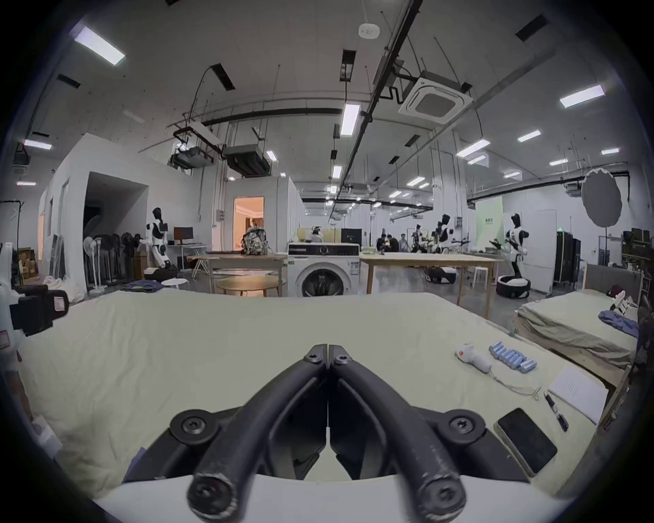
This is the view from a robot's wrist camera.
Looking at the spot at pixel (415, 399) and the spot at pixel (326, 182), the camera sits closer to the spot at pixel (415, 399).
The distance of the spot at pixel (275, 243) from the spot at pixel (311, 186) is about three hundred fifty-nine centimetres.
Relative to the camera, the spot at pixel (332, 188) is deeper than the spot at pixel (275, 243) by one hundred seventy-nine centimetres.
In camera coordinates, the spot at pixel (273, 244) has a depth of six hundred forty-one centimetres.
Between the spot at pixel (326, 182) and the spot at pixel (415, 399), the distance is eight hundred eighty-seven centimetres.
The depth of the spot at pixel (311, 186) is eight hundred thirty-eight centimetres.
Taking depth into account, the spot at pixel (273, 244) and the spot at pixel (292, 213) are one hundred sixty-two centimetres apart.
